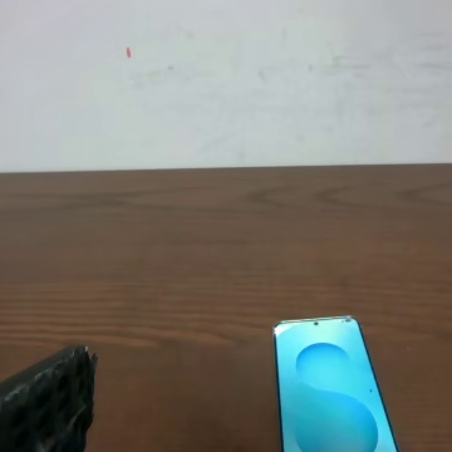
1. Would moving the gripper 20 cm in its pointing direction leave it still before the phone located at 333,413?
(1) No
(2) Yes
(1) No
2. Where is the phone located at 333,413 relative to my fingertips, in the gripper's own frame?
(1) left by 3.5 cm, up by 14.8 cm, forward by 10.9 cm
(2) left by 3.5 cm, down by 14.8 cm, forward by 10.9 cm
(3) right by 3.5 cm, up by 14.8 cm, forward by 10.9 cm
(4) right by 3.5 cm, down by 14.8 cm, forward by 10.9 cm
(4) right by 3.5 cm, down by 14.8 cm, forward by 10.9 cm
